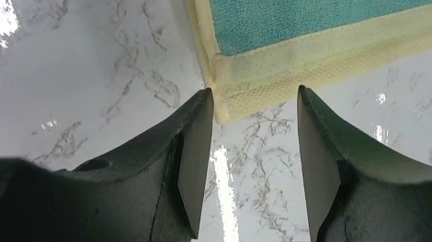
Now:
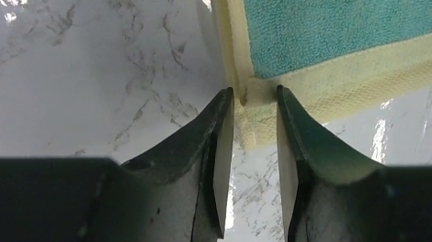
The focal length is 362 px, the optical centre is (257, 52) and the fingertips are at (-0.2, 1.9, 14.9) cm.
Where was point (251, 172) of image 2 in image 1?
[230, 145]
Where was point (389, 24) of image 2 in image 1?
[337, 9]
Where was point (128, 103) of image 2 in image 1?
[116, 79]
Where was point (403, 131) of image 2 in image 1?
[369, 107]
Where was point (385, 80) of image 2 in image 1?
[342, 60]
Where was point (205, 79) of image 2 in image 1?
[182, 57]
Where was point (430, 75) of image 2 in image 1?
[383, 56]
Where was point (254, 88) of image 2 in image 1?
[221, 64]
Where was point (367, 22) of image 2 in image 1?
[317, 7]
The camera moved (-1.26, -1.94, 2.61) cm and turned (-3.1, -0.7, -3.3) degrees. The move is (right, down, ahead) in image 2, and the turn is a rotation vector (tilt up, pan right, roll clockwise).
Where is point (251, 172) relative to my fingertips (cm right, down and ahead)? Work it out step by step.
Match in image 1: (230, 145)
Lens distortion: small
With the camera's turn undone = (230, 145) rotated by (3.1, 0.7, 3.3) degrees = (230, 123)
Shift in y = 123 − 172 = -49 px
Pixels from centre = 123 − 52 = 71 px
Depth = (focal length × move down − pixels from centre × move ahead) ÷ shift = (362 × (-1.94) − 71 × 2.61) ÷ (-49) = (-702.28 − 185.31) ÷ (-49) = -887.59 ÷ (-49) = 18.1 cm
Right of the camera = (x − centre x) × depth ÷ focal length = (251 − 257) × 18.1 ÷ 362 = -0.3 cm
Down from the camera = (y − centre y) × depth ÷ focal length = (172 − 52) × 18.1 ÷ 362 = 6.0 cm
Offset = (right, down, depth) − fingertips = (-0.3, 6.0, 18.1) − (-0.2, 1.9, 14.9) = (-0.1, 4.1, 3.2) cm
Between the fingers? no
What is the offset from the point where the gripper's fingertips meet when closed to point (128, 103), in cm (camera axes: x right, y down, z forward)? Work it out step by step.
Match in image 1: (116, 79)
Lens distortion: small
With the camera's turn undone = (116, 79) rotated by (3.1, 0.7, 3.3) degrees = (121, 51)
Shift in y = 51 − 103 = -52 px
Pixels from centre = 51 − 52 = -1 px
Depth = (focal length × move down − pixels from centre × move ahead) ÷ shift = (362 × (-1.94) − (-1) × 2.61) ÷ (-52) = (-702.28 − (-2.61)) ÷ (-52) = -699.67 ÷ (-52) = 13.5 cm
Right of the camera = (x − centre x) × depth ÷ focal length = (128 − 257) × 13.5 ÷ 362 = -4.8 cm
Down from the camera = (y − centre y) × depth ÷ focal length = (103 − 52) × 13.5 ÷ 362 = 1.9 cm
Offset = (right, down, depth) − fingertips = (-4.8, 1.9, 13.5) − (-0.2, 1.9, 14.9) = (-4.6, 0.0, -1.4) cm
Between the fingers? maybe
